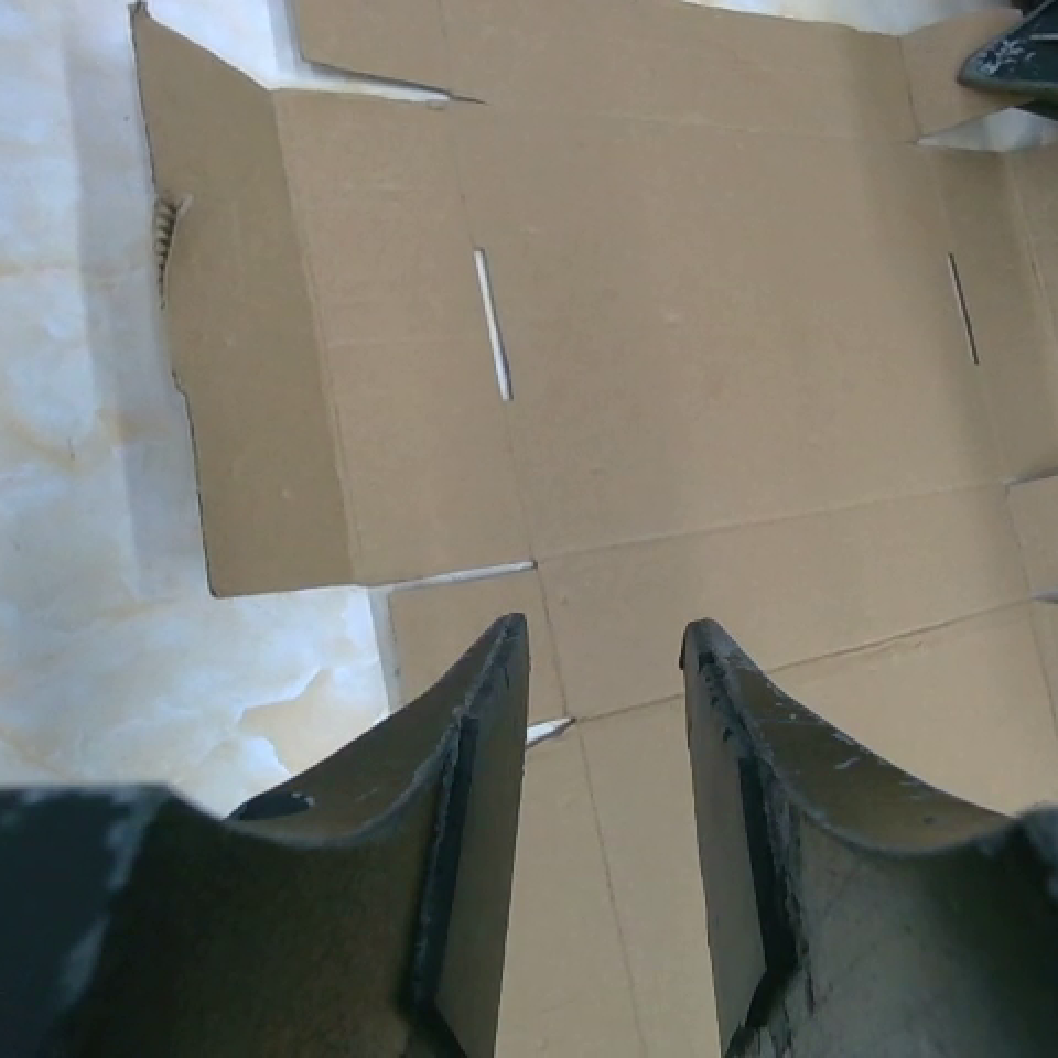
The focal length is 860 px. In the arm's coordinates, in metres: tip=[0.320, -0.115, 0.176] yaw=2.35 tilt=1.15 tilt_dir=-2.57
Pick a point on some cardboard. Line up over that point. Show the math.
Cardboard: pixel (816, 351)
Where the gripper would land: (424, 687)
Error right in the image ≈ 0.169 m
Error up in the image ≈ 0.154 m
Image right, in the arm's axes = (cos(yaw), sin(yaw)) = (cos(2.35), sin(2.35)) = (-0.703, 0.711)
Image up, in the arm's axes = (-sin(yaw), cos(yaw)) = (-0.711, -0.703)
Move = error right × image right + error up × image up = 0.169 × (-0.703, 0.711) + 0.154 × (-0.711, -0.703) = (-0.228, 0.012) m
New position = tip + move = (0.320, -0.115) + (-0.228, 0.012) = (0.092, -0.103) m
Distance to move = √((-0.228)² + 0.012²) = 0.228 m
Lined up already (within 0.02 m)? 0.228 ≥ 0.02, so no
